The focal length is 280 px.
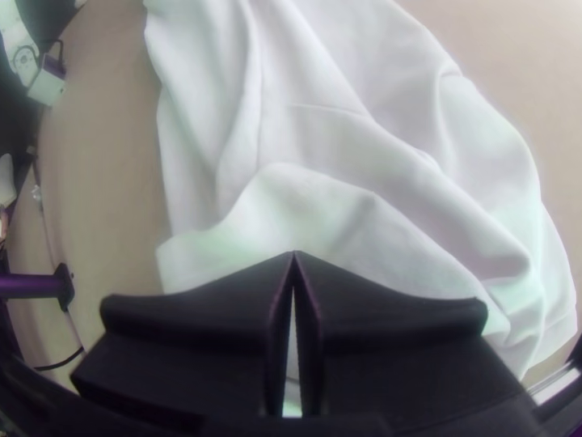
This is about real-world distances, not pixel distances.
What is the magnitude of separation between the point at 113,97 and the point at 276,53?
21.2 cm

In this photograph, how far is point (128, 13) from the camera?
10.53 inches

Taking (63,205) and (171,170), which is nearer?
(171,170)

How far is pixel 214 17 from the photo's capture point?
17.1 centimetres

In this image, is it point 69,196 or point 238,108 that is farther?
point 69,196

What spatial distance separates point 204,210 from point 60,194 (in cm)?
26.7

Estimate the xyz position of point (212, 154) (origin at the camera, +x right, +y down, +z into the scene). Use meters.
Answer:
(-0.048, -0.038, 0.160)

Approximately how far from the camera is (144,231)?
0.684 feet

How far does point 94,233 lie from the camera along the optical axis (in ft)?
0.764

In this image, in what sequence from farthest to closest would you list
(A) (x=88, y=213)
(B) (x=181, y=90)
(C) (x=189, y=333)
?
(A) (x=88, y=213), (B) (x=181, y=90), (C) (x=189, y=333)

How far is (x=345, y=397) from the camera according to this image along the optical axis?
0.031 m

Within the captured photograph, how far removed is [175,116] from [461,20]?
23.1cm

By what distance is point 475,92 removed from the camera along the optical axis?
0.139 m

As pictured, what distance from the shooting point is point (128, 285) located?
212 mm

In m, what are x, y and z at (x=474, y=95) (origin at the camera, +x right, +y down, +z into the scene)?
(0.122, -0.077, 0.140)

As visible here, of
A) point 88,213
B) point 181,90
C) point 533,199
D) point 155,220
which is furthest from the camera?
point 88,213

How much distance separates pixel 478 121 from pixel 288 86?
124mm

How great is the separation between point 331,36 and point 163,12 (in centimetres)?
17.9

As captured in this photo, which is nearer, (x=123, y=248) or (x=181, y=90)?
(x=181, y=90)

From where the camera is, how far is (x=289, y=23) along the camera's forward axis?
0.159 meters

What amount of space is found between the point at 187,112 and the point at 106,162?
0.139 meters

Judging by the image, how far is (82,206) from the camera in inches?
9.59

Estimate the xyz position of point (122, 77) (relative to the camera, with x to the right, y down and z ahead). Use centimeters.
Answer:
(-19.5, -15.4, 24.3)
